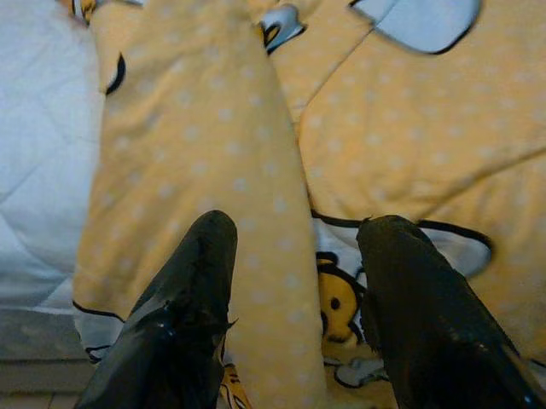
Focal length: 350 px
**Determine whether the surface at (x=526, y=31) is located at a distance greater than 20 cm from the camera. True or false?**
true

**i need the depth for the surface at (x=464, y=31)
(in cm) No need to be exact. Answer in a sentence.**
The distance from the camera to the surface at (x=464, y=31) is 34 cm.

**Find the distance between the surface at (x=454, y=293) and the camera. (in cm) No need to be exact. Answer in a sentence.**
The surface at (x=454, y=293) is at a depth of 7 cm.

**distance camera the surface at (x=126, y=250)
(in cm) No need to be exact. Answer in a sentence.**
In this image, the depth of the surface at (x=126, y=250) is roughly 27 cm.

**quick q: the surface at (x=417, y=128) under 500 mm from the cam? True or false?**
true

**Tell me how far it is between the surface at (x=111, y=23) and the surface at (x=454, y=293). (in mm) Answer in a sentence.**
Between the surface at (x=111, y=23) and the surface at (x=454, y=293), the distance is 341 mm.

